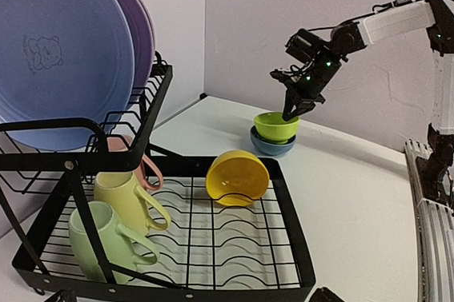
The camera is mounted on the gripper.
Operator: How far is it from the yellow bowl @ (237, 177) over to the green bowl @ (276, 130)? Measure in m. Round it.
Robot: Close to 0.19 metres.
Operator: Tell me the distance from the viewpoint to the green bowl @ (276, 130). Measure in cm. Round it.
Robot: 60 centimetres or so.
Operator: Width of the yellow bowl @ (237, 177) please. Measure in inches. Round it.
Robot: Roughly 4 inches.
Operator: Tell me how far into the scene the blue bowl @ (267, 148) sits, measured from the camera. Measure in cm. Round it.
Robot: Looks like 62 centimetres.
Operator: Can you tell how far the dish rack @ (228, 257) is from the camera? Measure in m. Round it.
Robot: That's 0.40 metres.
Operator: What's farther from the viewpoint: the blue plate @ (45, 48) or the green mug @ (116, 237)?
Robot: The green mug sits farther back.
